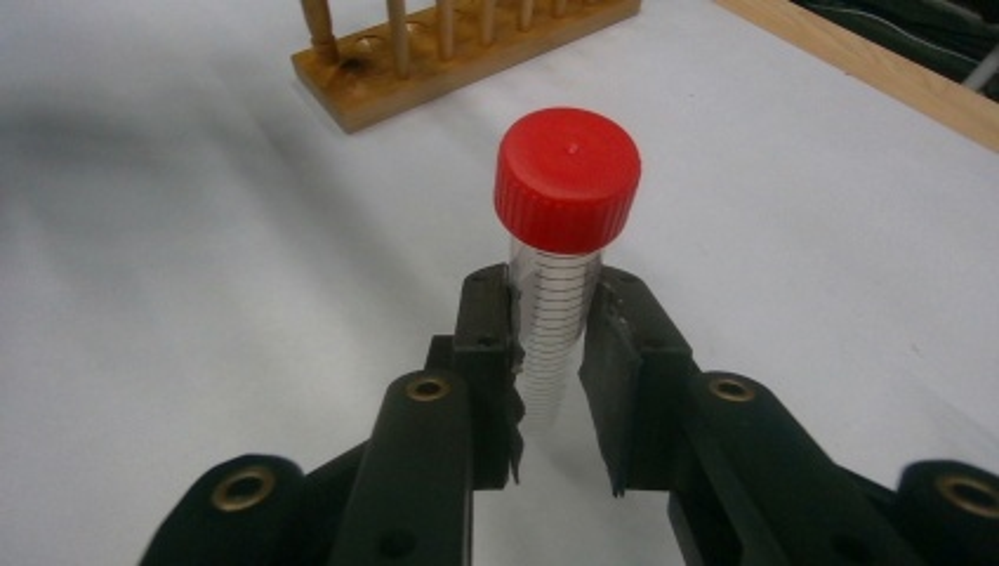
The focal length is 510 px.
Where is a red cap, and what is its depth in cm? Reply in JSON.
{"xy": [571, 166], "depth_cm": 6.8}
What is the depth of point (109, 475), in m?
0.182
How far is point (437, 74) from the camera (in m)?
0.303
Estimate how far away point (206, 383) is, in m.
0.204
